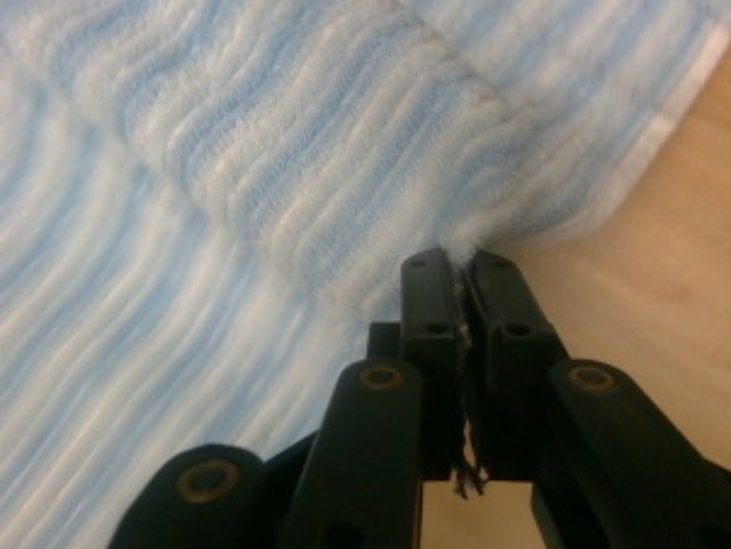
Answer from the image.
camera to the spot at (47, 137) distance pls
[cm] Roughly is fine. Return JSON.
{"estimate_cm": 16}

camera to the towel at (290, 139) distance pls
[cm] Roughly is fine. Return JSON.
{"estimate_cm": 14}

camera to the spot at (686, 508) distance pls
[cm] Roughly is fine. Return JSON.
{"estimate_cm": 5}

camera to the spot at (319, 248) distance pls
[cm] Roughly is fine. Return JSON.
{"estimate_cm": 14}

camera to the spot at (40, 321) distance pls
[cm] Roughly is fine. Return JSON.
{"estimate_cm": 15}

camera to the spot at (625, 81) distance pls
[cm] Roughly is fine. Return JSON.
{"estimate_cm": 16}

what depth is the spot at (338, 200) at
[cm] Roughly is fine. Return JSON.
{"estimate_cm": 14}

